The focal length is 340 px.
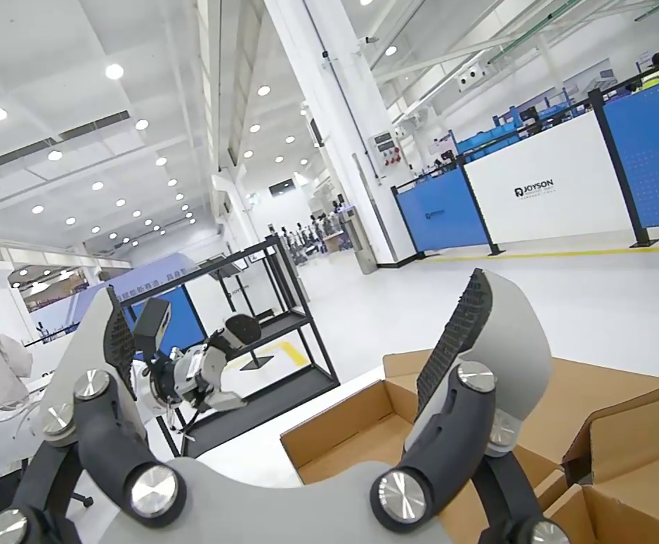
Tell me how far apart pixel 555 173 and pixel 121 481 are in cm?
365.7

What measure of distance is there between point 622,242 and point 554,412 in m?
3.011

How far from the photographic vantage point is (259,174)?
593.6 cm

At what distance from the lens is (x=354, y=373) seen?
2.306 meters

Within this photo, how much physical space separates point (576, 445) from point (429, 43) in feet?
21.437

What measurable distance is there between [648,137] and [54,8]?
5049mm

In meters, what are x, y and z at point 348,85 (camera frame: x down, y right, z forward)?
(-2.140, 0.192, 3.935)

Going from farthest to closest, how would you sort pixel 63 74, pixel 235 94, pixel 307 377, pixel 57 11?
pixel 235 94 > pixel 63 74 > pixel 57 11 > pixel 307 377

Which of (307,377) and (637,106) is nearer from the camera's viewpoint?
(307,377)

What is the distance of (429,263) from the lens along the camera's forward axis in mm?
4291

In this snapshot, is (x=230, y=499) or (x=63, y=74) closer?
(x=230, y=499)

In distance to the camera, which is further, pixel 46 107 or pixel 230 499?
pixel 46 107

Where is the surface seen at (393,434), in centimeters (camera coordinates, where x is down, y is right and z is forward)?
(26.7, 9.9, 56.3)

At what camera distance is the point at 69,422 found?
0.073 meters

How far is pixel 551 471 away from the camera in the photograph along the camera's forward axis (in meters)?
0.344

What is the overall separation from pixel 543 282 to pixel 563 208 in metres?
0.912

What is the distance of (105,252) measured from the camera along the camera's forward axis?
5.641 meters

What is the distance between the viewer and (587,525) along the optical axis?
312 millimetres

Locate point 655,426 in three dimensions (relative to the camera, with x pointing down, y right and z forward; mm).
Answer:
(152, 318, 339)

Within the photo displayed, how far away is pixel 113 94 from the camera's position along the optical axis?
13.177ft

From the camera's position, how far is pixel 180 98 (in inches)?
187.28

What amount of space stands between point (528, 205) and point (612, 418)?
3477 mm

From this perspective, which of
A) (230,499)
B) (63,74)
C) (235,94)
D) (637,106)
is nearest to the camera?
(230,499)
